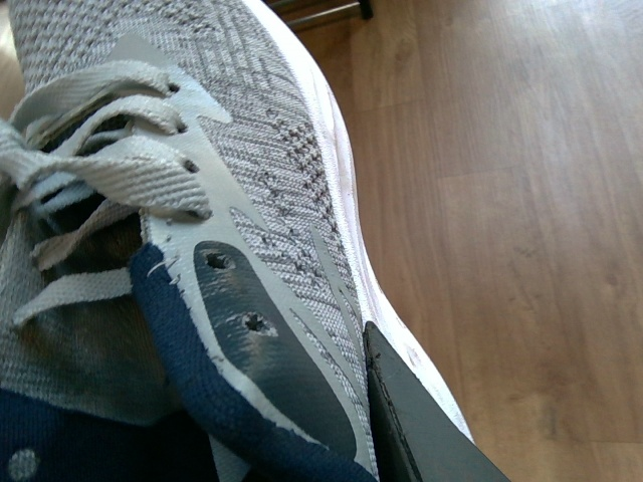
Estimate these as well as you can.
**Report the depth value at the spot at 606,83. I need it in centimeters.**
Depth: 56.8 centimeters.

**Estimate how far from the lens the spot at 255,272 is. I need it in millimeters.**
The spot at 255,272 sits about 70 millimeters away.

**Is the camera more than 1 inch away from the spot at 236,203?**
yes

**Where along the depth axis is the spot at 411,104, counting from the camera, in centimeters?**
Maybe 64.8 centimeters.

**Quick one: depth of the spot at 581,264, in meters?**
It's roughly 0.497 meters from the lens.

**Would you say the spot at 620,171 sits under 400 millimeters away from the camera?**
no

